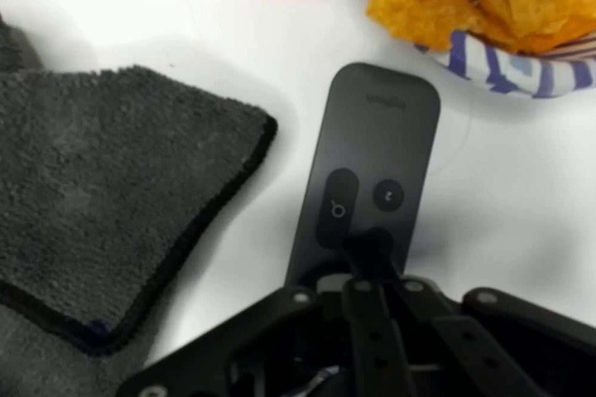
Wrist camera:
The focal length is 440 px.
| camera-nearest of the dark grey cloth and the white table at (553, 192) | dark grey cloth |
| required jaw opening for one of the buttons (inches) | 0.5 |
